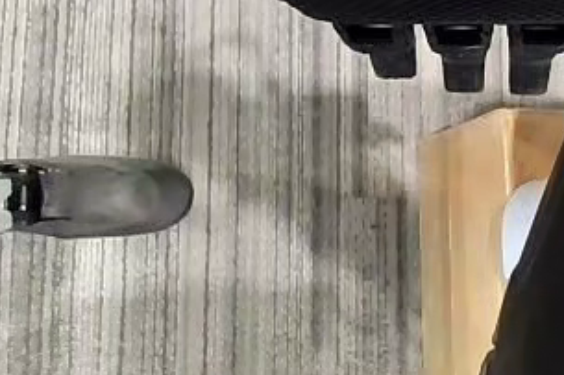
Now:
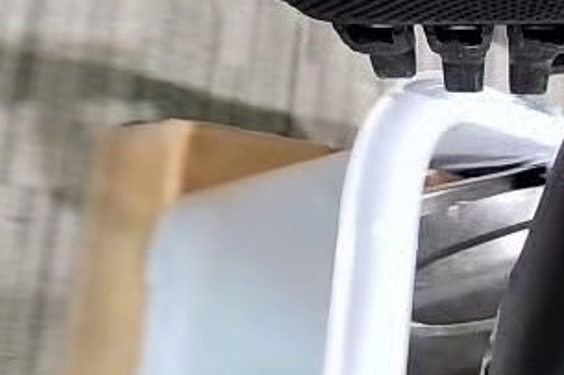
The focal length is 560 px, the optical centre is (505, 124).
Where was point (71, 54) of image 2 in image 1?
hidden
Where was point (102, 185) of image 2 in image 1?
[439, 187]
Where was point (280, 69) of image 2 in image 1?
out of view
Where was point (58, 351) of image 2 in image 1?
[422, 345]
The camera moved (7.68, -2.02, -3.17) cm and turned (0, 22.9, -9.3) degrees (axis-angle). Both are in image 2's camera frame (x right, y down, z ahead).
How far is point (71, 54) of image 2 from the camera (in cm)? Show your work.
Match in image 1: hidden, so can't triangulate
Estimated depth ~ 50.8 cm
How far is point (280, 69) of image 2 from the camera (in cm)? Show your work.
Match in image 1: out of view, so can't triangulate
Estimated depth ~ 67.4 cm
